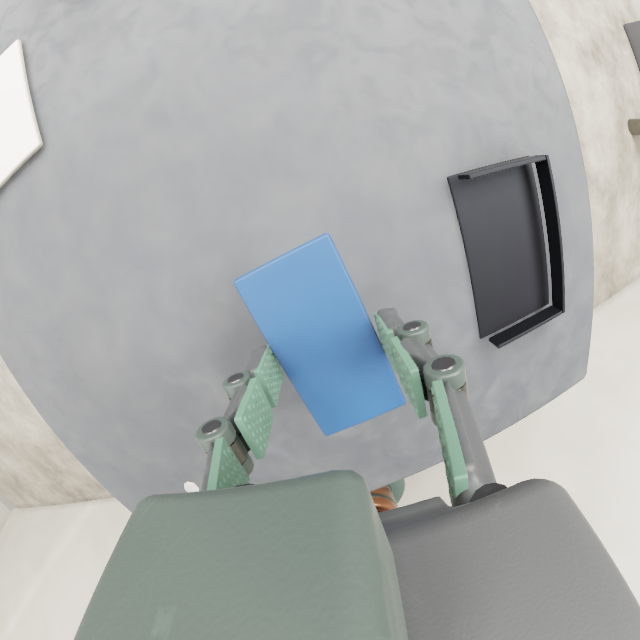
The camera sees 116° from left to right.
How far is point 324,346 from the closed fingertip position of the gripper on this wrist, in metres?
0.015

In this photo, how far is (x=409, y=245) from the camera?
9.71 inches

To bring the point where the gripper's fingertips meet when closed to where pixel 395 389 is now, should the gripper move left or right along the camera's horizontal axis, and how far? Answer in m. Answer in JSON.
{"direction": "right", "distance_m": 0.043}

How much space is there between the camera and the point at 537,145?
221mm

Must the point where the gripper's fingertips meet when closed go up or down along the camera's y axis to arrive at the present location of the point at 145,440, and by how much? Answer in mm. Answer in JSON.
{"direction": "down", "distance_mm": 107}

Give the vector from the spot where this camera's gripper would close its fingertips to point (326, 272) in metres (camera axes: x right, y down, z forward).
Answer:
(-0.001, -0.048, -0.001)

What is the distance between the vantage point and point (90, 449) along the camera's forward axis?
287 mm

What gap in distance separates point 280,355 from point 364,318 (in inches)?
2.11

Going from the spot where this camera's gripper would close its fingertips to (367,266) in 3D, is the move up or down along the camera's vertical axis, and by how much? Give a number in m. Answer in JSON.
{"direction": "up", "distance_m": 0.065}

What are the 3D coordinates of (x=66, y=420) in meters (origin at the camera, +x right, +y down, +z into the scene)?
(-0.290, 0.115, 0.269)

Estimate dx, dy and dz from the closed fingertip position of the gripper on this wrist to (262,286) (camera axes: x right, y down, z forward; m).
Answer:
(-0.036, -0.041, 0.001)

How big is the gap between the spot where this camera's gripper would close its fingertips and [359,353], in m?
0.024

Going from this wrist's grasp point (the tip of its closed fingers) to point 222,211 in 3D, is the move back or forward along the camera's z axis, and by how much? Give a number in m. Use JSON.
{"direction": "forward", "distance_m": 0.048}

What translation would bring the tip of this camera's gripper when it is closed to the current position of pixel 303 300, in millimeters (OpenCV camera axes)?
(-13, -33, 4)

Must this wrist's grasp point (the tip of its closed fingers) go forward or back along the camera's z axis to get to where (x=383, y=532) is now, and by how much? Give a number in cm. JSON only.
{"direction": "back", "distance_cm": 14.0}

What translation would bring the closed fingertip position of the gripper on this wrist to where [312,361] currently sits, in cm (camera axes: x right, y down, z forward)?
(-0.9, 0.2, 1.6)

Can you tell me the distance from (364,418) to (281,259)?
11.5 centimetres

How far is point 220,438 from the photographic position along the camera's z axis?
4.34 inches

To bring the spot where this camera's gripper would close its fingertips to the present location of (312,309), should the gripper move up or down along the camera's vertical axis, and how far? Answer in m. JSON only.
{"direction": "up", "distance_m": 0.028}

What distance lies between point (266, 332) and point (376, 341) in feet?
0.210
